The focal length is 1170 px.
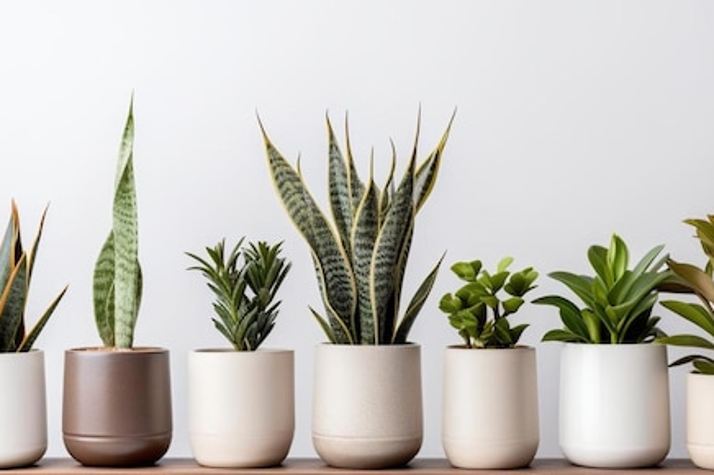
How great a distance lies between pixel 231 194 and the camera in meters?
1.49

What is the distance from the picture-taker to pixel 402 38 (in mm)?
1478

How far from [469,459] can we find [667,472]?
0.64ft

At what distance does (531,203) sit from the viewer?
1472 millimetres

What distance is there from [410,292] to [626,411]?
1.26 feet

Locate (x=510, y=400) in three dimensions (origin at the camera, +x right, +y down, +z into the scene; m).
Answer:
(0.15, 0.16, 1.17)

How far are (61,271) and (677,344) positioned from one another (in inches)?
30.3

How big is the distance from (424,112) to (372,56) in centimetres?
10

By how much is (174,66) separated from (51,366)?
0.41 metres

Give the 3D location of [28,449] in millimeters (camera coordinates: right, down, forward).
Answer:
(-335, 216, 1200)

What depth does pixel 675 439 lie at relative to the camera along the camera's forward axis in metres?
1.46

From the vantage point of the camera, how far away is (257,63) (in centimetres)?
149

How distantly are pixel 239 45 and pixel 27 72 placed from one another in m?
0.28

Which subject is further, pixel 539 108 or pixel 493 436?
pixel 539 108

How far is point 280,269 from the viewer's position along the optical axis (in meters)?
1.32

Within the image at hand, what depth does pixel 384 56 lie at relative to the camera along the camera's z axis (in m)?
1.48

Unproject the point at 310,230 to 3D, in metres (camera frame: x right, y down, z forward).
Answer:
(-0.05, -0.01, 1.21)

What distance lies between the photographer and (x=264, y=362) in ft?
3.88

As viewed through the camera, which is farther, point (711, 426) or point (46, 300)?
point (46, 300)

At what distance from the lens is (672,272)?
1.19 metres

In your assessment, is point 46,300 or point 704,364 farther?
point 46,300
